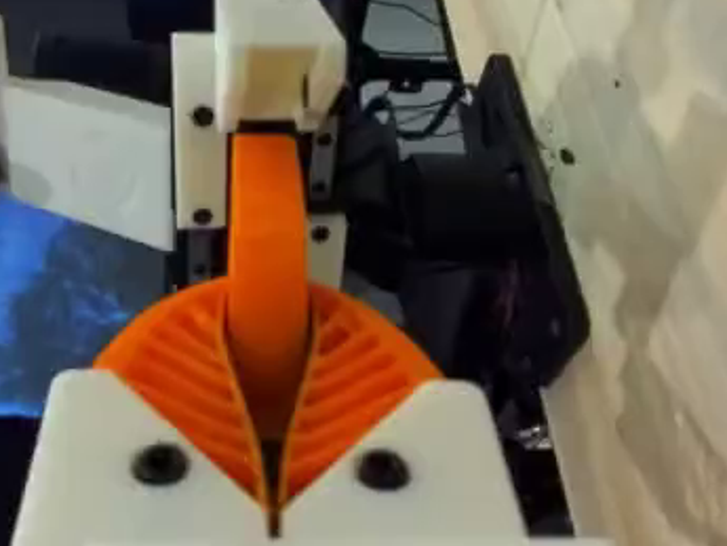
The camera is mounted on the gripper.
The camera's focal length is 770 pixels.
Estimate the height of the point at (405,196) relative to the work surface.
Its height is 0.078 meters.
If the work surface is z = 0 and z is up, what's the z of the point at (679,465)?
It's 0.000 meters up.
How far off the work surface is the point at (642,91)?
Its height is 0.000 meters.
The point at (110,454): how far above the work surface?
Its height is 0.198 meters.
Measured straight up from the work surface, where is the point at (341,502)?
Its height is 0.166 meters.
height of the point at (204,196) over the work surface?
Its height is 0.186 meters.
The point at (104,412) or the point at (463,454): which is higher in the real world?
It's the point at (104,412).
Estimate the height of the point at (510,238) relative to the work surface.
Its height is 0.020 meters.
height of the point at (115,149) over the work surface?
It's 0.222 meters up.
